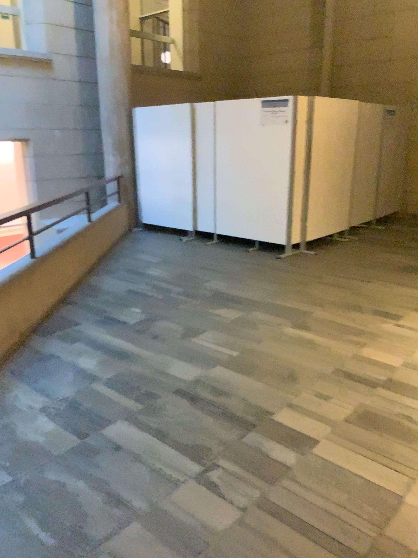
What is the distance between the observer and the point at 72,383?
2.88m

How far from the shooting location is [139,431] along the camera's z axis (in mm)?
2398

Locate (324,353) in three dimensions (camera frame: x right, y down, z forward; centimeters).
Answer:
(81, 56, 326)

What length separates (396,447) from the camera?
2291 mm

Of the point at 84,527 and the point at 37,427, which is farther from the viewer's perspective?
the point at 37,427

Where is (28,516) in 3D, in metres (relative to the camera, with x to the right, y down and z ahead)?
(-0.72, 0.97, 1.86)

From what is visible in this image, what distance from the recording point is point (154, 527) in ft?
5.92

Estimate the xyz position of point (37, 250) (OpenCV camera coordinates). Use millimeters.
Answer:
(-1464, -190, 3988)

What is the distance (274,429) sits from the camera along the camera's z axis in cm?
241

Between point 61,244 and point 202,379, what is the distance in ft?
7.61

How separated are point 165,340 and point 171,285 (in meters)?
1.30

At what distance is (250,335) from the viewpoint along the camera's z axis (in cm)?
356

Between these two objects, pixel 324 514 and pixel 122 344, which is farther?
pixel 122 344

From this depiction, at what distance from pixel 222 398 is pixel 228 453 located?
19.1 inches

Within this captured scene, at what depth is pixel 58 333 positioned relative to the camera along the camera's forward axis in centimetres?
363

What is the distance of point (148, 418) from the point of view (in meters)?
2.51

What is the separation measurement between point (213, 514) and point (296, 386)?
1.13m

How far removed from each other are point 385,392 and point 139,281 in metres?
2.83

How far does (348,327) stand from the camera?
3.70 metres

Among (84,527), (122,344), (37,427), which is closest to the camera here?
(84,527)

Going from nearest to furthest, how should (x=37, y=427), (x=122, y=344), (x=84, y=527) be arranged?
(x=84, y=527) < (x=37, y=427) < (x=122, y=344)

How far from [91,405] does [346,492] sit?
4.67 feet
